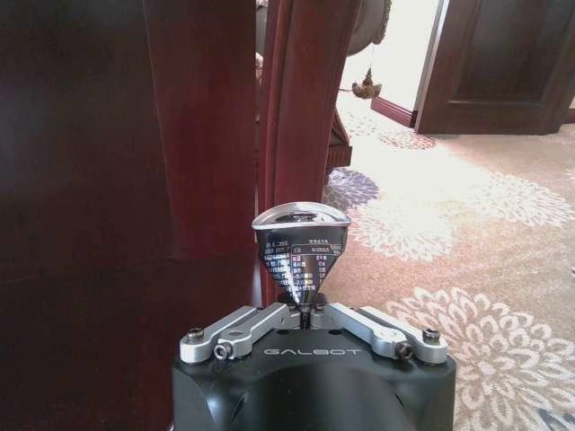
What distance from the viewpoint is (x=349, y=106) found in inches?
91.08

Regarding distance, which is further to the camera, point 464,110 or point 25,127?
point 464,110

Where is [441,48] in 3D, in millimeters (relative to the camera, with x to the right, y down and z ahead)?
(743, -799, 1641)

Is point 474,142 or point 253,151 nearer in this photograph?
point 253,151

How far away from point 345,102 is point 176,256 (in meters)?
1.930

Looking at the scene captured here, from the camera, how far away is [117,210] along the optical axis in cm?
69.6

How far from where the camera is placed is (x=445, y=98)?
1.761m

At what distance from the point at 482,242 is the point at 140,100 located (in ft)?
3.141

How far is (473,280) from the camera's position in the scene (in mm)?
866

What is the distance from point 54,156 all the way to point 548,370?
0.988m

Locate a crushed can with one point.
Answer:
(301, 247)

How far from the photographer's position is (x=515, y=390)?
0.621 m

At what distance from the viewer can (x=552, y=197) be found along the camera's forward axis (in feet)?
4.183

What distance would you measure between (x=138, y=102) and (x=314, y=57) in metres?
0.424

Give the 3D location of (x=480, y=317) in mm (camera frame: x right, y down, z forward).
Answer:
(429, 219, 762)

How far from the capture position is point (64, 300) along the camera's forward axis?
677mm

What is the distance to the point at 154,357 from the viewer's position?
582 mm

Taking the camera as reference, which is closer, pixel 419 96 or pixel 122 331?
pixel 122 331
